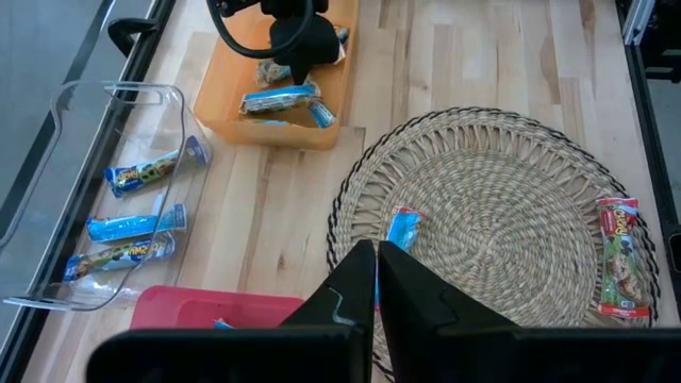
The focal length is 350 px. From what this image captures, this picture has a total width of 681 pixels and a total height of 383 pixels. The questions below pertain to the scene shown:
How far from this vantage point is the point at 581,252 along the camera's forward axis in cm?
39.9

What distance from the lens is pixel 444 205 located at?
16.94 inches

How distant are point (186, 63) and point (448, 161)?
43.4 cm

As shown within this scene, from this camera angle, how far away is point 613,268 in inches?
14.67

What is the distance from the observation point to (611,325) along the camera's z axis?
1.204ft

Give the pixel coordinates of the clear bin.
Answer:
(73,127)

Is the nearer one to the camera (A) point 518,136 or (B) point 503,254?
(B) point 503,254

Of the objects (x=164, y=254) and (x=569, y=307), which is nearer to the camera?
(x=569, y=307)

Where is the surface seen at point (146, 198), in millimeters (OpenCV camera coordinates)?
(-268, 5, 465)

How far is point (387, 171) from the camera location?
453 mm

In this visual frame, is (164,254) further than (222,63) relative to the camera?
No

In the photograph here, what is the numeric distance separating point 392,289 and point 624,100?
0.56 meters

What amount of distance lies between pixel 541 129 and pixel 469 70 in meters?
0.13

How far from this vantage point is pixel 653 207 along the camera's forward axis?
41.5 centimetres

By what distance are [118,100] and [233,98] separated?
177 millimetres

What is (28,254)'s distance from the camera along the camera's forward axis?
433 millimetres

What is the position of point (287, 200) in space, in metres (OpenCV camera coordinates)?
(-0.073, 0.008, 0.453)

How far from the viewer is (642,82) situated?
18.75 inches
